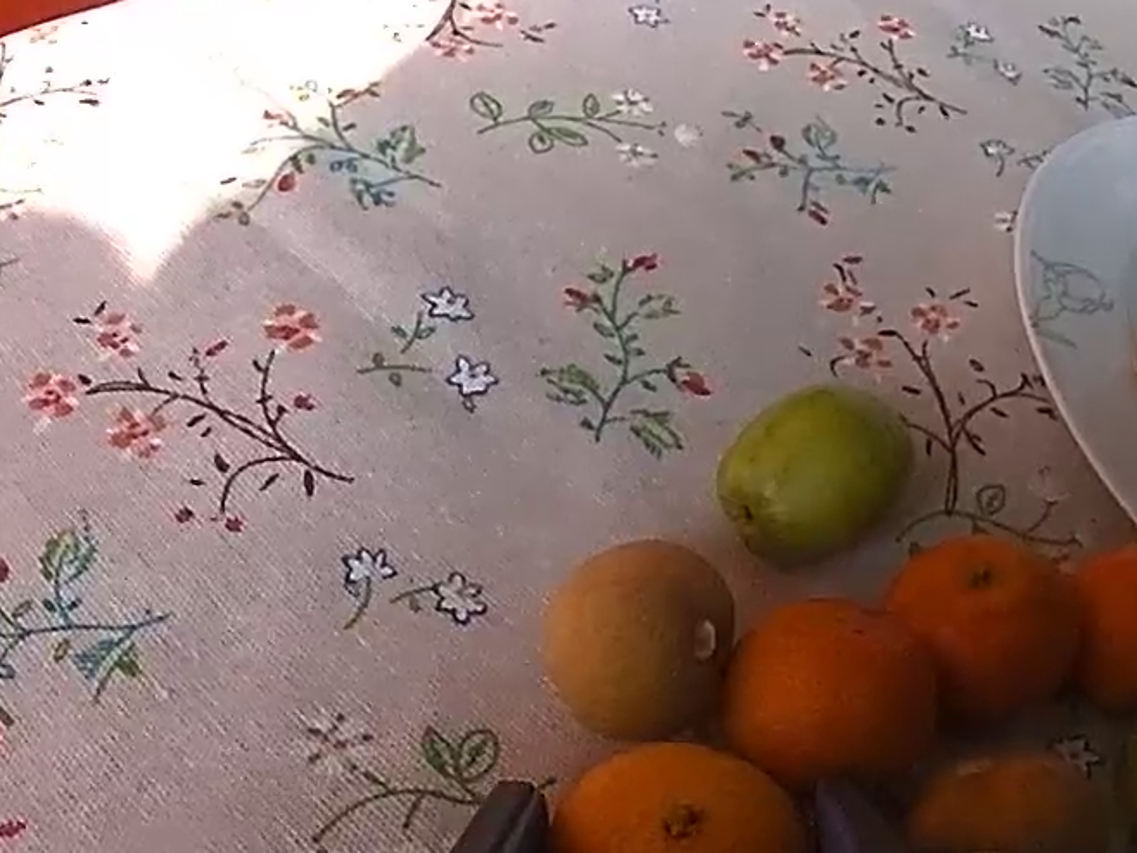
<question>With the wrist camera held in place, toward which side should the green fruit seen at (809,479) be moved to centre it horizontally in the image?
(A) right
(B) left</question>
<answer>B</answer>
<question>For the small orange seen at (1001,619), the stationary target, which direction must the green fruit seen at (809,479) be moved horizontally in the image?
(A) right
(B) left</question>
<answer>A</answer>
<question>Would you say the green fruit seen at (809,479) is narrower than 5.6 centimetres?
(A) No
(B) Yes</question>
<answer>B</answer>
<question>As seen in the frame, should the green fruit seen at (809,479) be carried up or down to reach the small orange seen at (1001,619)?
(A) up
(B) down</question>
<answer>B</answer>
